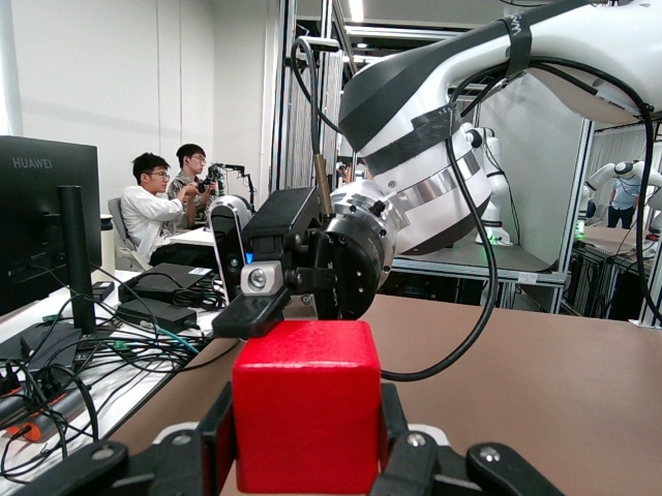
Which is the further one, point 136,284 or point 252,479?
point 136,284

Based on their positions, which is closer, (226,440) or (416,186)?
(226,440)

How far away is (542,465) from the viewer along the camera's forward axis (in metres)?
0.587

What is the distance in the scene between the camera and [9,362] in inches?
24.73

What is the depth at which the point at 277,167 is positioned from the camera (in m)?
1.302

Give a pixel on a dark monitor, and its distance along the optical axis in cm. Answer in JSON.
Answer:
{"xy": [46, 222], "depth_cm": 81.2}

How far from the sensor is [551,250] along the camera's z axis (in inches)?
88.29

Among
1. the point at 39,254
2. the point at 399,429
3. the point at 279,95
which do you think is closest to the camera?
the point at 399,429

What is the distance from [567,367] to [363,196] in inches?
32.94

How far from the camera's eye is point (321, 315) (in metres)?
0.273

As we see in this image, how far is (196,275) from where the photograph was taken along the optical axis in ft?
4.012

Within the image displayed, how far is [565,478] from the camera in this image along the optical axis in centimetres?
56.4

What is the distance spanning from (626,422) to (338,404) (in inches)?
32.26

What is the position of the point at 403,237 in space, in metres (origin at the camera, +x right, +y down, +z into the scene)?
(0.059, -0.013, 0.338)

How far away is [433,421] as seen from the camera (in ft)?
2.218

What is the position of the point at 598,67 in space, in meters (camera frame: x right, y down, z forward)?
(0.214, -0.150, 0.321)

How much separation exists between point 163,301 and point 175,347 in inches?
9.39

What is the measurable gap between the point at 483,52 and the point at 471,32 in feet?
0.073
